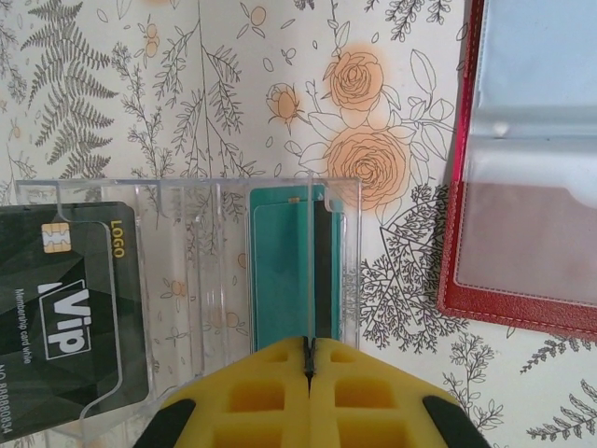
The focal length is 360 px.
Query: Which one is more distant from the lens: the teal card at (281, 271) or point (416, 389)? Reply in plain English.
Result: Comparing how far the teal card at (281, 271) and point (416, 389) are from the camera, the farther is the teal card at (281, 271).
Query: From the camera's point of view, how much farther is the black card at (64, 308) than point (298, 392)? Reply in plain English.
Result: How much farther the black card at (64, 308) is than point (298, 392) from the camera: 74 millimeters.
Query: depth from camera for the card holder at (454, 234)
Reply in plain English.
Result: Measured from the camera, the card holder at (454, 234) is 153 millimeters away.
Query: Am I right that point (162, 132) is closer to the camera than point (362, 264), or not? (Y/N)
Result: N
Query: Quick one: depth of point (502, 341)? Reply in plain English.
Result: The distance from the camera to point (502, 341) is 158 millimeters.
Query: Estimate how far from the lens point (96, 86) is. Reply in plain English.
Result: The distance from the camera to point (96, 86) is 247 millimeters.
